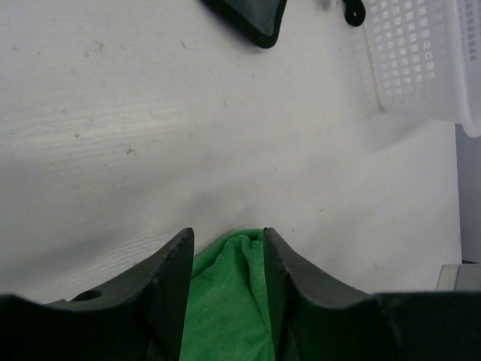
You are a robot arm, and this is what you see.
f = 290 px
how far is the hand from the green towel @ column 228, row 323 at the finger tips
12.5 cm
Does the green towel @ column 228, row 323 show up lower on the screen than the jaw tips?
yes
